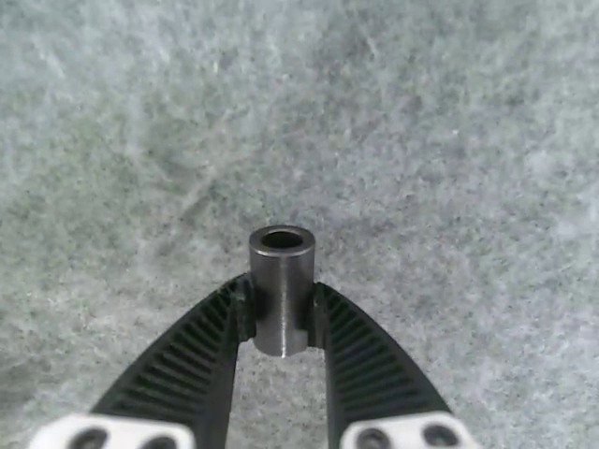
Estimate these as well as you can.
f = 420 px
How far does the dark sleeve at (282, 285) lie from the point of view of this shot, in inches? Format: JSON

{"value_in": 4.5}

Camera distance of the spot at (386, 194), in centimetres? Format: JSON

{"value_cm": 13.3}

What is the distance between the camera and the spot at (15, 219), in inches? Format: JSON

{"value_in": 5.3}

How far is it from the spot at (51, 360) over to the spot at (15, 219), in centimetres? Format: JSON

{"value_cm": 4.9}

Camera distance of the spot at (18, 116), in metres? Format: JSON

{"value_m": 0.129}

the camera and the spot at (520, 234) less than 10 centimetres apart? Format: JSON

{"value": false}

